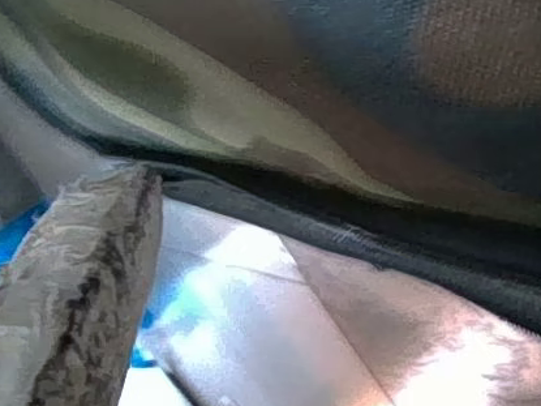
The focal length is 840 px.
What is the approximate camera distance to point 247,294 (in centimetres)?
102.6

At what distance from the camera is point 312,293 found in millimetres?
826

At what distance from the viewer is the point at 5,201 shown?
180.2 cm

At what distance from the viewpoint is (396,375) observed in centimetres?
77.7
